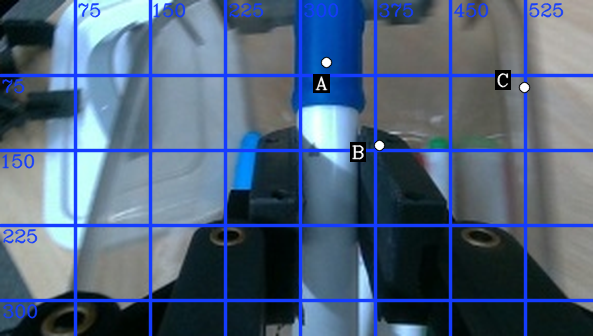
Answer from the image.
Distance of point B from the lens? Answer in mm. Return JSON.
{"result_mm": 94}
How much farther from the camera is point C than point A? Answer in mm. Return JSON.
{"result_mm": 51}
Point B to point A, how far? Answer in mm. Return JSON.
{"result_mm": 22}
